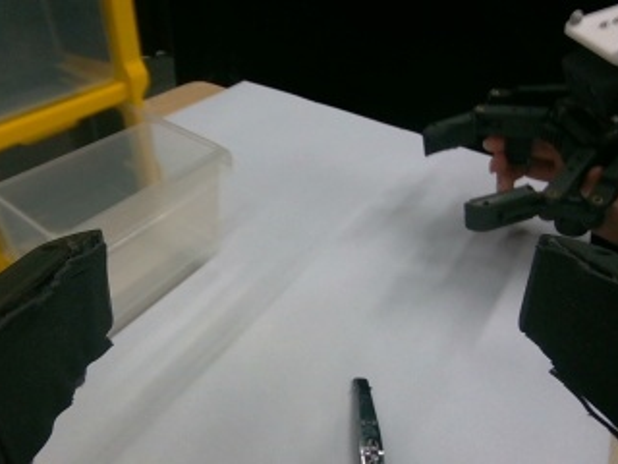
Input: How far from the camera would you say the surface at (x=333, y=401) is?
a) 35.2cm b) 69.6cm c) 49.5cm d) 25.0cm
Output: d)
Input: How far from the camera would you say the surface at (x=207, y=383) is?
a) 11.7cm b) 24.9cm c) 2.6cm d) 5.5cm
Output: b)
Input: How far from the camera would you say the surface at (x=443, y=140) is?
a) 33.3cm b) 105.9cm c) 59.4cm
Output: a)
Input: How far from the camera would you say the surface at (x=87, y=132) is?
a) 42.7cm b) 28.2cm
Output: b)
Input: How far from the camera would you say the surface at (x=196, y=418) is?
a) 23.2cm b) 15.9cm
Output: a)
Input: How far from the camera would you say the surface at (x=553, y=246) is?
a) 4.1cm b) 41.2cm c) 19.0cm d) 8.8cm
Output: d)
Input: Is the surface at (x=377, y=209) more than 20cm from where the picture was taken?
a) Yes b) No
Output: a)
